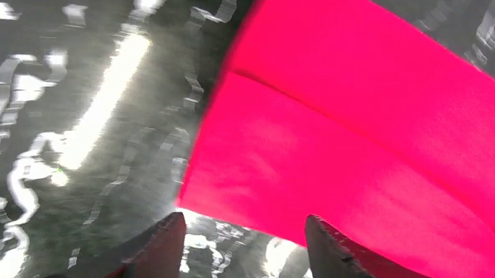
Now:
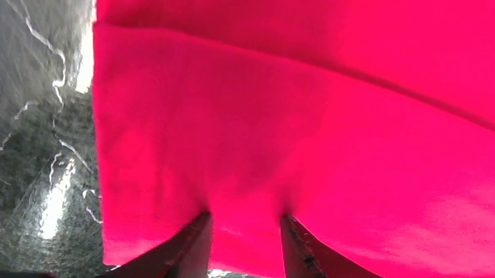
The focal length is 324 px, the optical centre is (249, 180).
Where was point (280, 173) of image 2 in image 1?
[276, 157]
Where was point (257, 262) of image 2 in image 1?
[258, 222]
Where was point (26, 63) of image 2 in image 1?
[179, 89]
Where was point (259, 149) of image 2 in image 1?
[268, 141]
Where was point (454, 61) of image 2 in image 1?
[350, 109]
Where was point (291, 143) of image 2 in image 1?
[283, 140]
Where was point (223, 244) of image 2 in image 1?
[241, 204]
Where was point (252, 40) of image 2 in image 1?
[271, 90]
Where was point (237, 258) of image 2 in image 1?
[247, 216]
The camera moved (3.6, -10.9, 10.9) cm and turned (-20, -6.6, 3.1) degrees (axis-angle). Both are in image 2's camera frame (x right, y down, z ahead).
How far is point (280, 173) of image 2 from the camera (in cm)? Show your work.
In image 1: (276, 157)
Lens distortion: small
With the camera's turn undone = (276, 157) rotated by (20, 6.6, -3.1) degrees = (314, 31)
Disparity in y = 31 − 173 = -142 px
Pixels from centre = 31 − 180 = -149 px
Depth = (focal length × move down − pixels from centre × move ahead) / disparity = (324 × (-10.9) − (-149) × 10.9) / (-142) = (-3531.6 − (-1624.1)) / (-142) = -1907.5 / (-142) = 13.4 cm
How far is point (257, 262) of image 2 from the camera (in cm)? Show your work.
In image 1: (258, 222)
Lens distortion: small
With the camera's turn undone = (258, 222) rotated by (20, 6.6, -3.1) degrees = (296, 106)
Disparity in y = 106 − 262 = -156 px
Pixels from centre = 106 − 180 = -74 px
Depth = (focal length × move down − pixels from centre × move ahead) / disparity = (324 × (-10.9) − (-74) × 10.9) / (-156) = (-3531.6 − (-806.6)) / (-156) = -2725 / (-156) = 17.5 cm
